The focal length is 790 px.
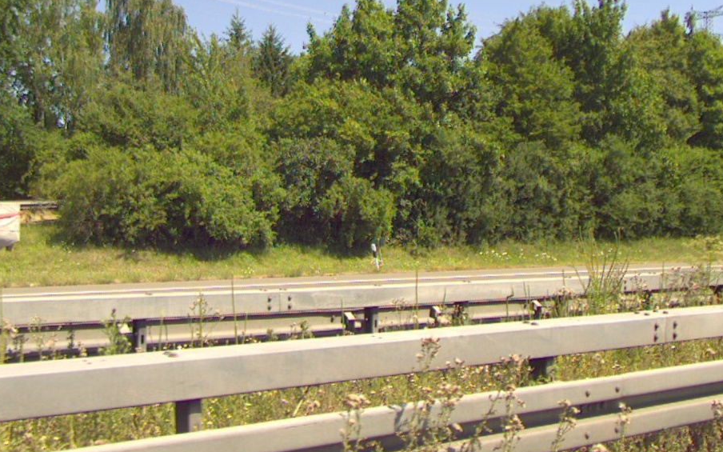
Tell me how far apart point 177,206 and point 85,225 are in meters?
11.9

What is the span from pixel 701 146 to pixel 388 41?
22125 mm

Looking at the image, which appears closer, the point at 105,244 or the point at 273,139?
the point at 105,244

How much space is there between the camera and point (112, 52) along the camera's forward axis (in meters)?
48.0

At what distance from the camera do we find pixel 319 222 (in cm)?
3299

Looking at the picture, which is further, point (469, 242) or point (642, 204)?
point (642, 204)

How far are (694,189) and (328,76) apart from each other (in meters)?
22.1

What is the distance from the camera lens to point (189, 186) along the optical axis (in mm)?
27723

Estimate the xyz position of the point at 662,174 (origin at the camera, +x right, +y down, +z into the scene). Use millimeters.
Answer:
(16195, -2778, 45659)

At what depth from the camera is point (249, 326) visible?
19.8 feet

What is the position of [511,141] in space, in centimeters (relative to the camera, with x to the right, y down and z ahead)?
(709, -397, 3928)

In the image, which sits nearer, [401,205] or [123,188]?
[123,188]

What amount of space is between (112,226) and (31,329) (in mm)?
22895

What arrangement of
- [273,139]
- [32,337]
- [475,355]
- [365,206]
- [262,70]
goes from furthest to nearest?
[262,70]
[273,139]
[365,206]
[32,337]
[475,355]

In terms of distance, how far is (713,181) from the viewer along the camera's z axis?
49286 mm

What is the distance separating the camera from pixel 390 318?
608cm

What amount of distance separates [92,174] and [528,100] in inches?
899

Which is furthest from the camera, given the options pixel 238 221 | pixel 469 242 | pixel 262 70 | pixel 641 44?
pixel 262 70

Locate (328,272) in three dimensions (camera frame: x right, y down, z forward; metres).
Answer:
(-1.07, 1.37, 24.23)

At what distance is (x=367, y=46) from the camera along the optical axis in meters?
37.4

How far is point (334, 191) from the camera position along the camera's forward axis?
1230 inches

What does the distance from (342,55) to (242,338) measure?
34.5 m

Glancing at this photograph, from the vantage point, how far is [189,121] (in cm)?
3292
